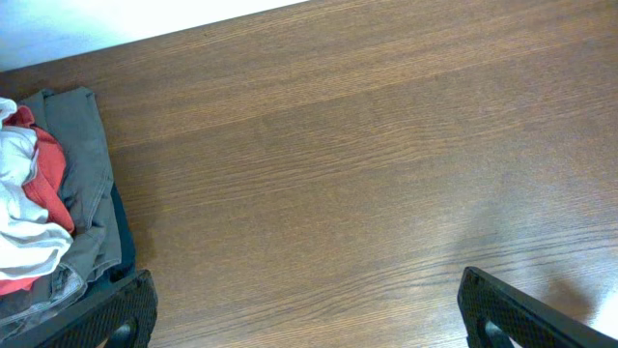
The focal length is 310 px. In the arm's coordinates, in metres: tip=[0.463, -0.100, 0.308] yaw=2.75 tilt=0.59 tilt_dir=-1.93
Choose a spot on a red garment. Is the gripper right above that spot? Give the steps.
Red garment: at (42, 188)
Going straight down, the gripper lands at: (314, 232)
Error right in the picture ~ -0.285 m
Error up in the picture ~ 0.047 m
Picture right, in the arm's axes = (cos(yaw), sin(yaw)) = (cos(2.75), sin(2.75)) = (-0.924, 0.382)
Picture up, in the arm's axes = (-sin(yaw), cos(yaw)) = (-0.382, -0.924)
Move = error right * picture right + error up * picture up = -0.285 * (-0.924, 0.382) + 0.047 * (-0.382, -0.924) = (0.245, -0.152) m
Goal = tip + move = (0.463, -0.100) + (0.245, -0.152) = (0.708, -0.252) m
Length of the move = sqrt(0.245**2 + (-0.152)**2) = 0.288 m
Lined up (within 0.02 m)? 0.288 >= 0.02, so no
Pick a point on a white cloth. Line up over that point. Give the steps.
White cloth: at (35, 241)
Going straight down, the gripper lands at: (314, 232)
Error right in the picture ~ -0.276 m
Error up in the picture ~ -0.006 m
Picture right, in the arm's axes = (cos(yaw), sin(yaw)) = (cos(2.75), sin(2.75)) = (-0.924, 0.382)
Picture up, in the arm's axes = (-sin(yaw), cos(yaw)) = (-0.382, -0.924)
Move = error right * picture right + error up * picture up = -0.276 * (-0.924, 0.382) + (-0.006) * (-0.382, -0.924) = (0.257, -0.100) m
Goal = tip + move = (0.463, -0.100) + (0.257, -0.100) = (0.720, -0.200) m
Length of the move = sqrt(0.257**2 + (-0.100)**2) = 0.276 m
Lined up before moving (within 0.02 m)? 0.276 >= 0.02, so no
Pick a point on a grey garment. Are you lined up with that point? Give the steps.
Grey garment: at (65, 111)
Going straight down, the gripper lands at: (314, 232)
Error right in the picture ~ -0.314 m
Error up in the picture ~ 0.148 m
Picture right, in the arm's axes = (cos(yaw), sin(yaw)) = (cos(2.75), sin(2.75)) = (-0.924, 0.382)
Picture up, in the arm's axes = (-sin(yaw), cos(yaw)) = (-0.382, -0.924)
Move = error right * picture right + error up * picture up = -0.314 * (-0.924, 0.382) + 0.148 * (-0.382, -0.924) = (0.234, -0.257) m
Goal = tip + move = (0.463, -0.100) + (0.234, -0.257) = (0.697, -0.357) m
Length of the move = sqrt(0.234**2 + (-0.257)**2) = 0.348 m
Lined up (within 0.02 m)? 0.348 >= 0.02, so no
